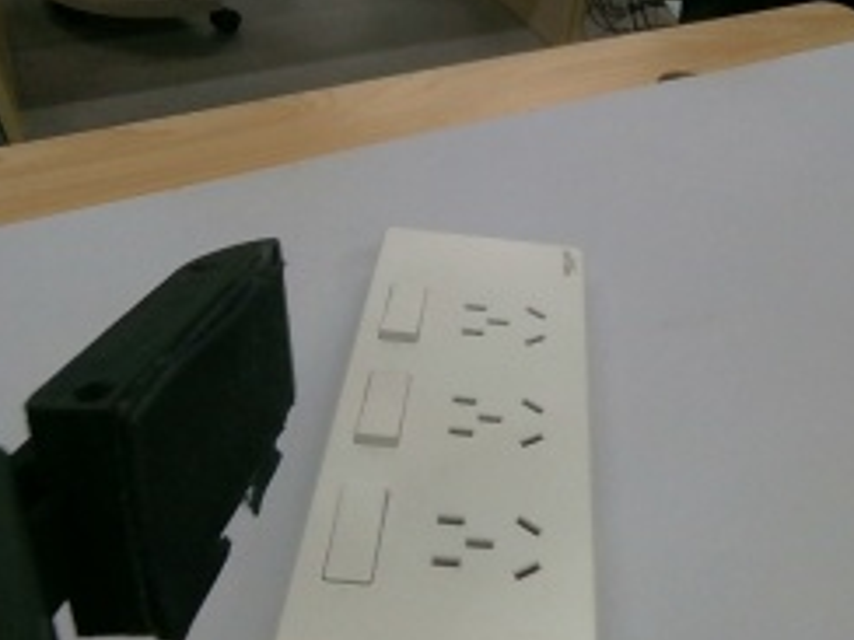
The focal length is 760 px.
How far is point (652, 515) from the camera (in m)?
0.261
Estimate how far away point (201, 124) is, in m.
0.440
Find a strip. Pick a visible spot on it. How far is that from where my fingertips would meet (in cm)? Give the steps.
Where the fingertips would meet: at (579, 281), depth ≈ 11.4 cm
Strip: at (456, 442), depth ≈ 24.6 cm
Forward = object depth − fingertip depth = 24.6 − 11.4 = 13.2 cm
Right of the fingertips ≈ -2.9 cm
Down from the fingertips ≈ 6.1 cm
Straight-line distance = √(forward² + right² + down²) = √(13.2² + (-2.9)² + 6.1²) = 14.8 cm
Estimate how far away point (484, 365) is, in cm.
27.2
